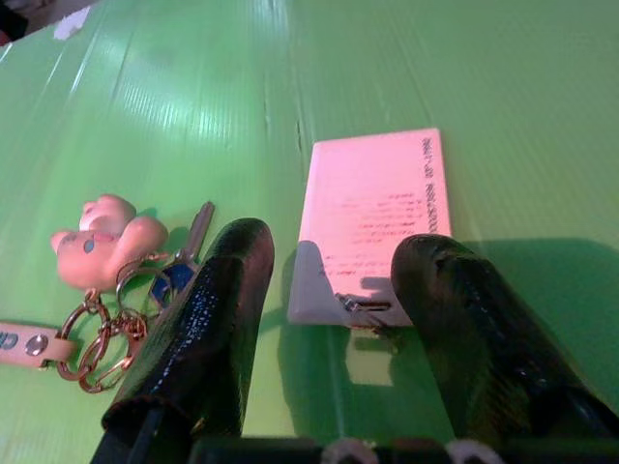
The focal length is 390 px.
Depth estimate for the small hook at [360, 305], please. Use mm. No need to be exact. about 112 millimeters
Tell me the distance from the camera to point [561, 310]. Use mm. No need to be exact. about 100 millimeters
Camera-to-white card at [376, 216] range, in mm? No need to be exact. about 126 millimeters
